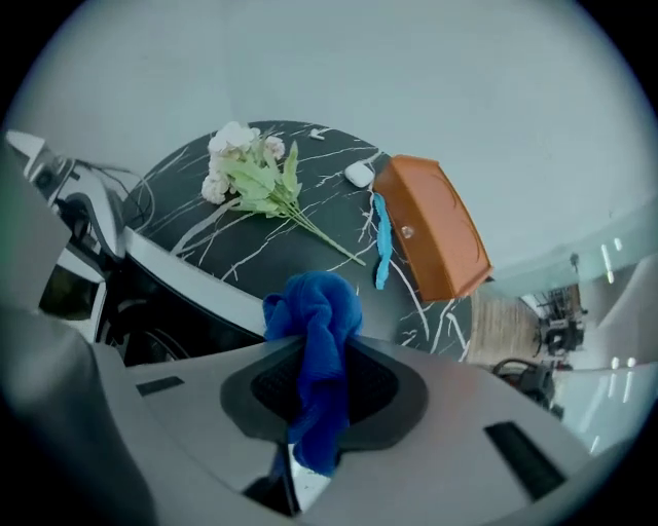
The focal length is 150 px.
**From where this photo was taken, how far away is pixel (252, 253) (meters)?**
Roughly 0.206 m

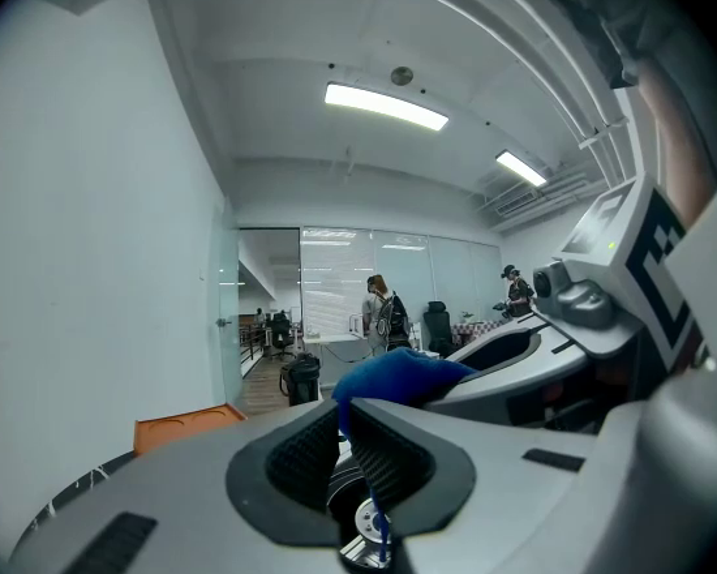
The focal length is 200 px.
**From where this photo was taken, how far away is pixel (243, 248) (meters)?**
Roughly 2.780 m

